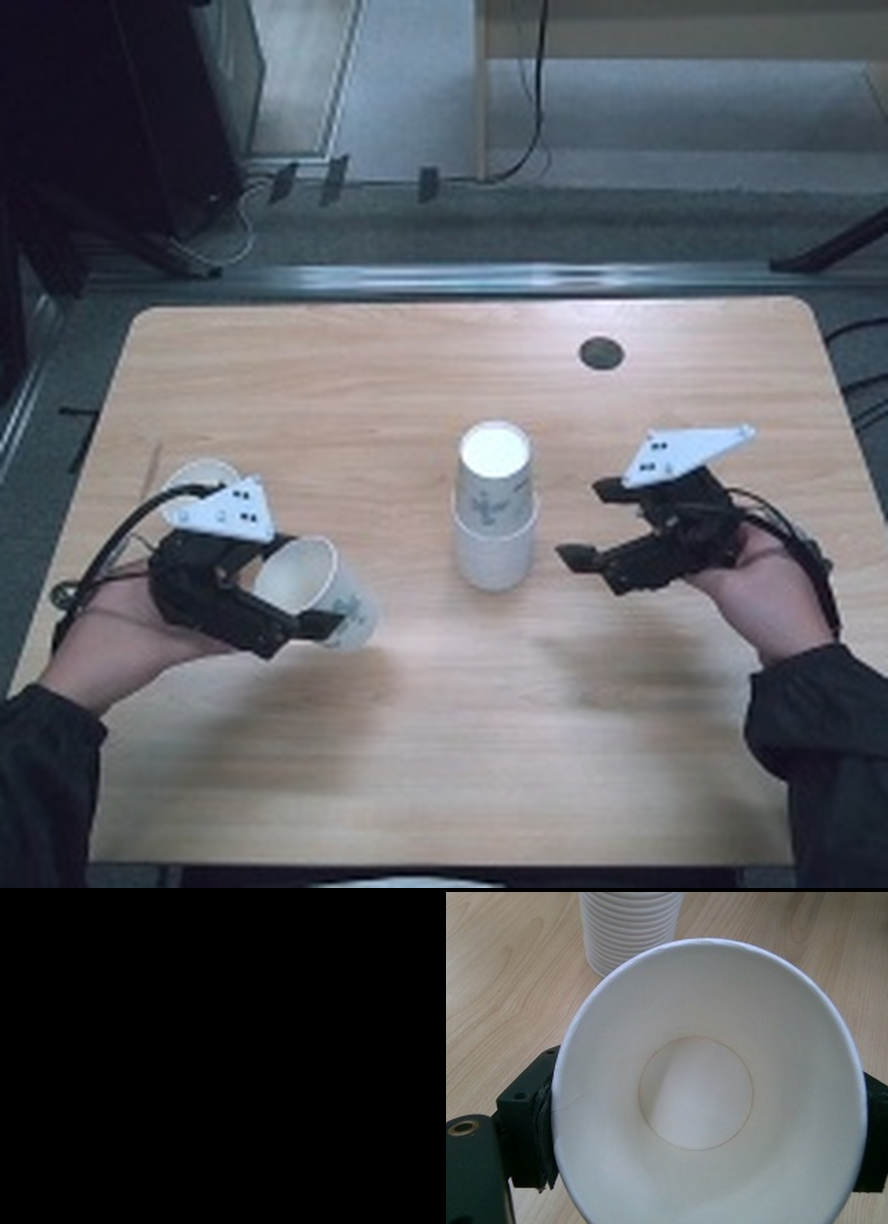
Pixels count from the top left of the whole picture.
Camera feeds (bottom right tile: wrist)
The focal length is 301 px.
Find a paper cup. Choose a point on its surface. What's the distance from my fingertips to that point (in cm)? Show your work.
Where the fingertips would meet: pixel (678, 1077), depth ≈ 11.4 cm
Paper cup: pixel (706, 1100), depth ≈ 11.5 cm
Ahead = object depth - fingertip depth = 11.5 - 11.4 = 0.1 cm
Right of the fingertips ≈ 1.1 cm
Down from the fingertips ≈ 0.9 cm
Straight-line distance = √(ahead² + right² + down²) = √(0.1² + 1.1² + 0.9²) = 1.4 cm
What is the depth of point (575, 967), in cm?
24.9
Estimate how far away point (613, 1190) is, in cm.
7.9
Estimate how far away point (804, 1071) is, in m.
0.083
